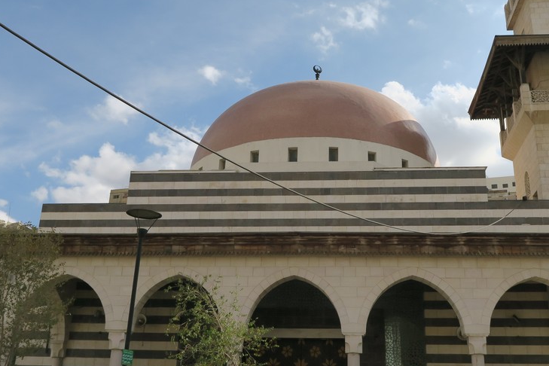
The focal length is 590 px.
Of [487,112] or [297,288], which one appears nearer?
[297,288]

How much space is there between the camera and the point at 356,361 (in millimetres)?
16838

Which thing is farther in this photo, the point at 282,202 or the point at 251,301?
the point at 282,202

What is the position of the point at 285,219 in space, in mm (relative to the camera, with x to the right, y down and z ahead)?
(403, 1277, 20608)

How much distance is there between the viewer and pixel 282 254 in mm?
18151

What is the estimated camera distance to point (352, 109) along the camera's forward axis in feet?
83.9

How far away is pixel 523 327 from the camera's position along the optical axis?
19340mm

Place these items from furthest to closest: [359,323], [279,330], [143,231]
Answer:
[279,330] > [359,323] > [143,231]

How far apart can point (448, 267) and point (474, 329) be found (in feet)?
6.27

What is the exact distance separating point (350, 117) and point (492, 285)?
34.1 ft

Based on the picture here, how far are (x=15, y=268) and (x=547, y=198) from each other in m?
18.0

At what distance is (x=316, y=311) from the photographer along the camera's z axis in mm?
20456

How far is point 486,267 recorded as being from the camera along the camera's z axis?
686 inches

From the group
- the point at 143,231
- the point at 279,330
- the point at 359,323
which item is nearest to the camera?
the point at 143,231

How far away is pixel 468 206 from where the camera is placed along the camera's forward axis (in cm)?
2003

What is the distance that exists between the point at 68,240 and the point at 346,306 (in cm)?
876

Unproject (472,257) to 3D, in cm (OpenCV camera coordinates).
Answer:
(597, 226, 1754)

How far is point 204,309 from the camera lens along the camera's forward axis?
43.9 ft

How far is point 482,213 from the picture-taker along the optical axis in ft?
65.2

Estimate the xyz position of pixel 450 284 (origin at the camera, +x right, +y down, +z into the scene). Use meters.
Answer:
(5.26, 3.03, 17.42)

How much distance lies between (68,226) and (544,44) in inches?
749

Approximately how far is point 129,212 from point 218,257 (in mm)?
5490

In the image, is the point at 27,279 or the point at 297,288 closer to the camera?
the point at 27,279
